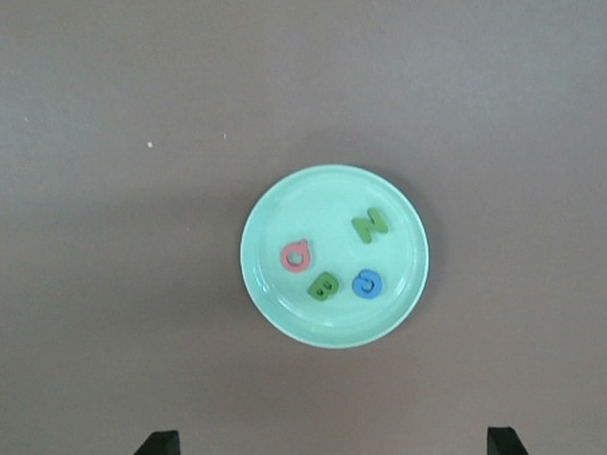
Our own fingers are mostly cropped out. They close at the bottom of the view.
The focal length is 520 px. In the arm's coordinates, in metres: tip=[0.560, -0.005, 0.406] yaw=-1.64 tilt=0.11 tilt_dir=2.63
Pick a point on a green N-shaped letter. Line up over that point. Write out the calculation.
Green N-shaped letter: at (369, 226)
Going straight down, the gripper lands at: (372, 224)
Error right in the image: about -0.003 m
Error up in the image: about -0.002 m
Image right, in the arm's axes = (cos(yaw), sin(yaw)) = (cos(-1.64), sin(-1.64)) = (-0.069, -0.998)
Image up, in the arm's axes = (-sin(yaw), cos(yaw)) = (0.998, -0.069)
Move = error right * image right + error up * image up = -0.003 * (-0.069, -0.998) + (-0.002) * (0.998, -0.069) = (-0.002, 0.003) m
Target = tip + move = (0.560, -0.005) + (-0.002, 0.003) = (0.558, -0.002) m
Length of the move = sqrt((-0.002)^2 + 0.003^2) = 0.004 m
Lined up before moving (within 0.02 m)? 0.004 < 0.02, so yes
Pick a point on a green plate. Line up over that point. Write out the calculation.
Green plate: at (333, 247)
Going straight down, the gripper lands at: (372, 224)
Error right in the image: about -0.043 m
Error up in the image: about -0.026 m
Image right, in the arm's axes = (cos(yaw), sin(yaw)) = (cos(-1.64), sin(-1.64)) = (-0.069, -0.998)
Image up, in the arm's axes = (-sin(yaw), cos(yaw)) = (0.998, -0.069)
Move = error right * image right + error up * image up = -0.043 * (-0.069, -0.998) + (-0.026) * (0.998, -0.069) = (-0.023, 0.045) m
Target = tip + move = (0.560, -0.005) + (-0.023, 0.045) = (0.537, 0.040) m
Length of the move = sqrt((-0.023)^2 + 0.045^2) = 0.051 m
Lined up before moving (within 0.02 m)? 0.051 >= 0.02, so no
